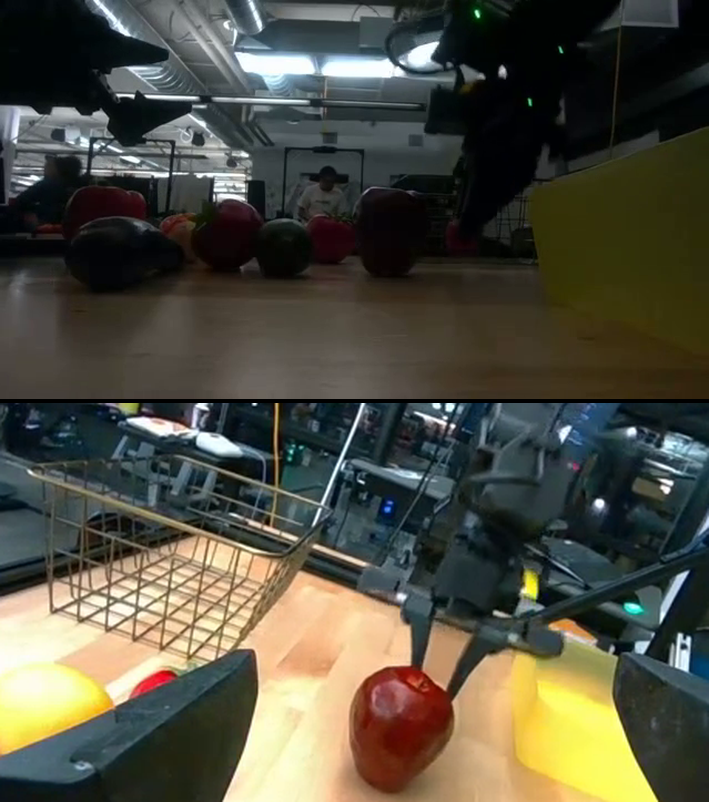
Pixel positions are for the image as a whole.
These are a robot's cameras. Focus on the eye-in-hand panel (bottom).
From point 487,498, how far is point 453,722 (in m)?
0.166

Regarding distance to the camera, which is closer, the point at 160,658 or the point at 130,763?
the point at 130,763

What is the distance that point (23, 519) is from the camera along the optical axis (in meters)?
2.733

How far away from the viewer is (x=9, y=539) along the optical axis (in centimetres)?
245.7

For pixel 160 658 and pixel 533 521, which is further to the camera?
pixel 160 658

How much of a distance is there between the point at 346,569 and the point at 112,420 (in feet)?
5.595

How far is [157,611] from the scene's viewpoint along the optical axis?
1.676 feet

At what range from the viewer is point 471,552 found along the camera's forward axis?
0.388 metres

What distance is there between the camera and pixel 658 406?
3231 mm

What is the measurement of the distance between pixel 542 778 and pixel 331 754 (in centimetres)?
20.0

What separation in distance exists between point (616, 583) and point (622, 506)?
10.720 ft

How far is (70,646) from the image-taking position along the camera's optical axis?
0.413 metres

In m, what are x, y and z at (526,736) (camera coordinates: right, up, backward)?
(0.156, -0.121, -0.448)

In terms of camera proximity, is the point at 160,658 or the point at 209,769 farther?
the point at 160,658

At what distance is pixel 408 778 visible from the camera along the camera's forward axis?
35.4 centimetres

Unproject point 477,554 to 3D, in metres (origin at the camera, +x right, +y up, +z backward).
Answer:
(0.097, 0.038, -0.386)

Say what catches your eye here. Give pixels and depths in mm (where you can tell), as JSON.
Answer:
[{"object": "basket", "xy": [175, 563]}, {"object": "apple", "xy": [401, 727], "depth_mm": 336}]

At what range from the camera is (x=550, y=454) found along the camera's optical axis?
0.362m
